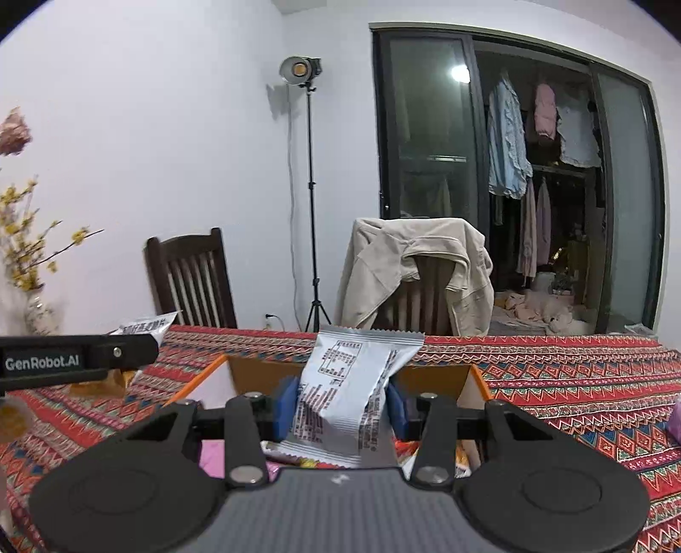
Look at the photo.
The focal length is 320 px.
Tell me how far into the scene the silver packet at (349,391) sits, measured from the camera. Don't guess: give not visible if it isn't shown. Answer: 12.7 cm
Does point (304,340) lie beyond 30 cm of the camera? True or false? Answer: True
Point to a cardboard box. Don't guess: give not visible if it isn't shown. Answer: (434,374)
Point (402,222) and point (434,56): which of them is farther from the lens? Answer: Point (434,56)
